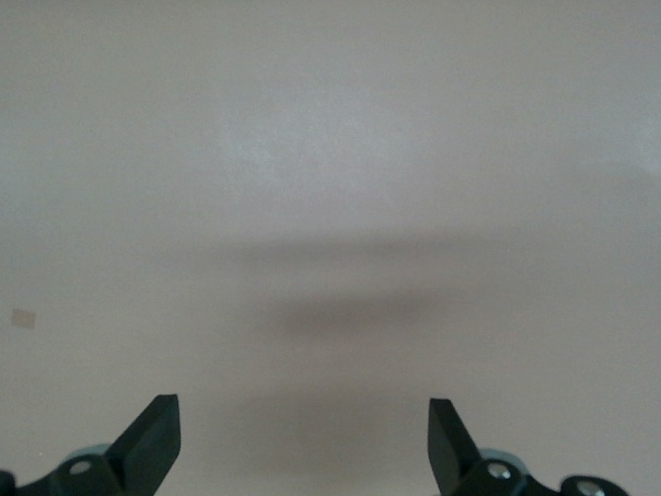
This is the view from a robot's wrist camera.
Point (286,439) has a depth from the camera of 57 cm.
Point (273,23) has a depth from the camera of 51 cm.
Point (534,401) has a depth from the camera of 57 cm.
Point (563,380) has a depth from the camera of 57 cm.
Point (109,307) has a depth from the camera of 55 cm.
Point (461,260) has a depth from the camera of 54 cm.
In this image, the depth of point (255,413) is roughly 57 cm.
